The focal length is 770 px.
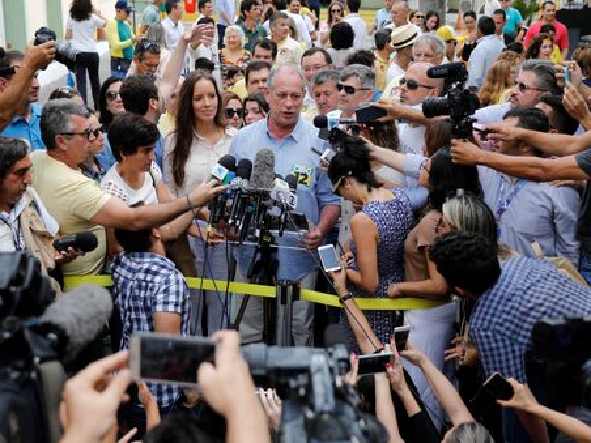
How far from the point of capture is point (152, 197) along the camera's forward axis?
450cm

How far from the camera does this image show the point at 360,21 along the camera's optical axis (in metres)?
12.3

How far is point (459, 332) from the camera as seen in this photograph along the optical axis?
4268mm

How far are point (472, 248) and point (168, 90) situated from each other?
3769 mm

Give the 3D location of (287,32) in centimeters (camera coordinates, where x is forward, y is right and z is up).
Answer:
(1027, -11, 253)

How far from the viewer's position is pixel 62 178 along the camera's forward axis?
4.18 meters

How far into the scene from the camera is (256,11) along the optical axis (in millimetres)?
12730

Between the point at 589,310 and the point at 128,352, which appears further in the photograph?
the point at 589,310

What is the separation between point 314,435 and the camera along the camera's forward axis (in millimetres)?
1620

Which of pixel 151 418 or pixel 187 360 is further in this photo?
pixel 151 418

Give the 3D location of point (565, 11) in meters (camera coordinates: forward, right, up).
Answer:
(16.13, 5.71, 4.45)

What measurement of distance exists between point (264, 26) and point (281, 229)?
9592 mm

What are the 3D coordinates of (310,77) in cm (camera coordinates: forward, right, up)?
(746, 15, 139)

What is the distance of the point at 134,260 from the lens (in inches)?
145

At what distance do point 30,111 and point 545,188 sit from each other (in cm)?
355

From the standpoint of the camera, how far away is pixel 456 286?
3.44 metres

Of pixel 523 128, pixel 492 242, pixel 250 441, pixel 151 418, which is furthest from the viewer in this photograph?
pixel 523 128

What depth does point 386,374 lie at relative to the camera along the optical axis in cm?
339

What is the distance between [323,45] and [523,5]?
5.10 meters

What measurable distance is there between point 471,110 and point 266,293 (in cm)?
163

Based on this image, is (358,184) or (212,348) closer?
(212,348)

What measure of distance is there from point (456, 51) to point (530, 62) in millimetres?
7868

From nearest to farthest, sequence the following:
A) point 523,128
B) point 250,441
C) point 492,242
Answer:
point 250,441, point 492,242, point 523,128
